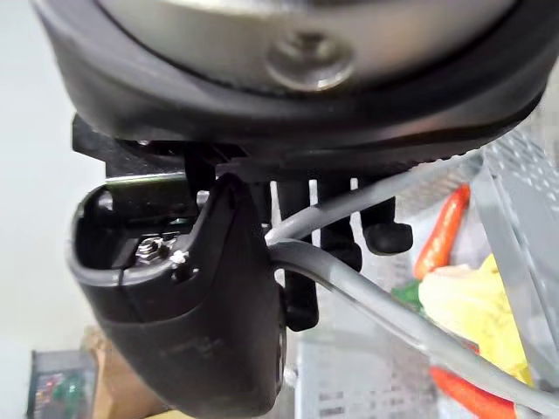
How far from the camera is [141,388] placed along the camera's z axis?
733 millimetres

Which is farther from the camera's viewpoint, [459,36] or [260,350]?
[260,350]

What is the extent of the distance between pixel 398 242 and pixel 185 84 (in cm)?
11.5

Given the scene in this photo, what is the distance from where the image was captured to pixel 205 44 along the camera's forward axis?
4.1 cm

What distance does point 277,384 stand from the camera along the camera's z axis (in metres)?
0.093

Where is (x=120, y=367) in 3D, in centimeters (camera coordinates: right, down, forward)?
(-49.9, 46.7, 80.2)

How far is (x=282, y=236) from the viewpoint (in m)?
0.104

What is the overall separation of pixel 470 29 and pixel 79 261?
8.1 centimetres

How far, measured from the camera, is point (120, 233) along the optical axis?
6.3 cm

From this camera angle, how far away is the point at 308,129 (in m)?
0.052

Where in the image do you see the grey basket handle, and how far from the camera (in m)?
(366,300), 0.095 m

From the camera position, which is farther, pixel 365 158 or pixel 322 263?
pixel 322 263

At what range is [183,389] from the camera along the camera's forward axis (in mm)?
64

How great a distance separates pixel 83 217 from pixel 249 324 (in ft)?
0.151

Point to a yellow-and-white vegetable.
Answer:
[476,307]

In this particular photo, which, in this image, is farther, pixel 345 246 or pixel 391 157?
pixel 345 246

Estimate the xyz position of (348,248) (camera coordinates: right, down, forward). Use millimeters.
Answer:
(31, 17, 126)

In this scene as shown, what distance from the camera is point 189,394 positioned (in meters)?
0.066
